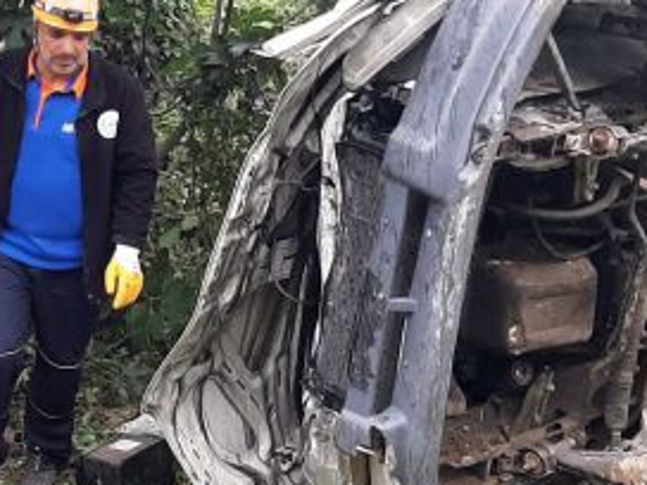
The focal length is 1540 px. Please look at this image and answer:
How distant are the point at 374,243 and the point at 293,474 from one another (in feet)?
2.99

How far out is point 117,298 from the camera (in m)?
5.01

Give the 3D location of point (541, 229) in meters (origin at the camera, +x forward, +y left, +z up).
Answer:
(4.60, -0.64, 0.04)

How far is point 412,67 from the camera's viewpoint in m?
4.35

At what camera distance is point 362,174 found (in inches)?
173

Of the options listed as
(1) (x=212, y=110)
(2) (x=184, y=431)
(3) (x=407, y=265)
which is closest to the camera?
(3) (x=407, y=265)

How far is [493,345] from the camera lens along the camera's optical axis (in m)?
4.44

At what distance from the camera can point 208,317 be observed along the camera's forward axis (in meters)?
4.81

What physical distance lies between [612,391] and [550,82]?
3.12ft

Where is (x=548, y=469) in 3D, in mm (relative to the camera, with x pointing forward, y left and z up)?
(4466, -640, -650)

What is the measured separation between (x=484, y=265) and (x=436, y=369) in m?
0.53

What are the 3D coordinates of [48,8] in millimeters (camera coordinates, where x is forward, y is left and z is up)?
(4797, 862, 737)

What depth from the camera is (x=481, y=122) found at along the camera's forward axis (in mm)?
3937

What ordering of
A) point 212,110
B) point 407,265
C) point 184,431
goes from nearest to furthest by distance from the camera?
1. point 407,265
2. point 184,431
3. point 212,110

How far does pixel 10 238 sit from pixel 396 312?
5.34ft

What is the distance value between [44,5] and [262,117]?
1.88 meters

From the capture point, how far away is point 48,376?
529 centimetres

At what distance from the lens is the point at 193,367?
496 centimetres

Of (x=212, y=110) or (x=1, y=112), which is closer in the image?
(x=1, y=112)

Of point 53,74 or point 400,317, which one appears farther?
point 53,74

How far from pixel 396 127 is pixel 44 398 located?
1.80 m

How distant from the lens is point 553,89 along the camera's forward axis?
4.42 m
